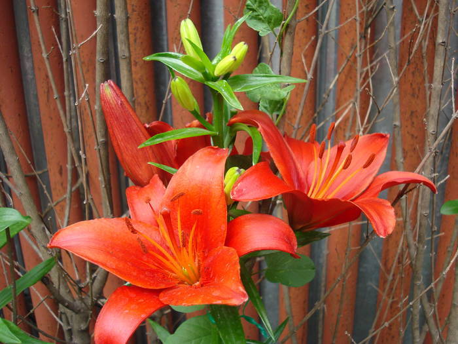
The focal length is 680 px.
i need the depth for the lily petal at pixel (117, 249)
A rough figure will do. Reply in plain English.
Answer: In this image, the depth of the lily petal at pixel (117, 249) is roughly 0.45 m.
I'm trying to figure out if the orange petal at pixel (211, 282) or the red lily bloom facing camera at pixel (323, 177) is closer to the camera. Which? Reply in plain English.
Answer: Of the two, the orange petal at pixel (211, 282) and the red lily bloom facing camera at pixel (323, 177), the one nearest the camera is the orange petal.
Compute the norm of the vector from the red lily bloom facing camera at pixel (323, 177) to the orange petal at pixel (211, 282). A rough figure will do. Reply in plain English.
Answer: The direct distance between the red lily bloom facing camera at pixel (323, 177) and the orange petal at pixel (211, 282) works out to 0.13 m.
I want to know how far the broad green leaf at pixel (176, 135) is from the camera. A rough figure will do. Reply in plain English.
Answer: The photo places the broad green leaf at pixel (176, 135) at a depth of 0.45 m.
The broad green leaf at pixel (176, 135) from the red lily flower at pixel (172, 245), distance? A rough figure will do. Reply in plain English.
Answer: Straight-line distance, the broad green leaf at pixel (176, 135) to the red lily flower at pixel (172, 245): 0.07 m.
What's nearer the camera in this picture, the point at (332, 180) or the point at (259, 231)? Reply in plain English.
Answer: Looking at the point at (332, 180) and the point at (259, 231), the camera sits closer to the point at (259, 231).
How far away does the red lily flower at pixel (172, 245) sit from the point where this was shot? A rough figure will do. Reply in plain English.
Answer: In camera coordinates, the red lily flower at pixel (172, 245) has a depth of 0.46 m.
